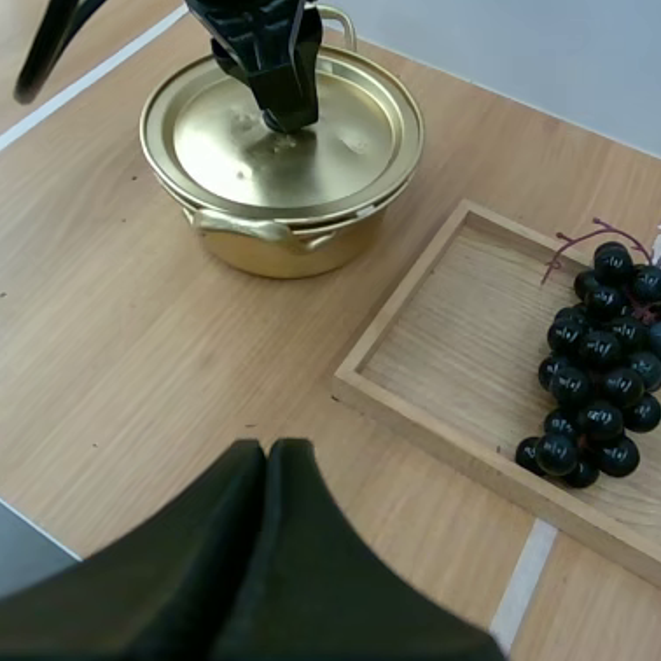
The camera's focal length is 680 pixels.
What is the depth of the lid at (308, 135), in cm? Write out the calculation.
Actual size ~ 16.6 cm
Edge pixels: (145, 153), (421, 124)
Apparent size = sqrt((421 - 145)**2 + (153 - 124)**2) = 278 px
Depth = focal length * actual size / apparent size = 680 * 16.6 / 278 = 40.6 cm
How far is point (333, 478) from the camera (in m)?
0.35
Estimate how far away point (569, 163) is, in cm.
50.9
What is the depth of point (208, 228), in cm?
34.1
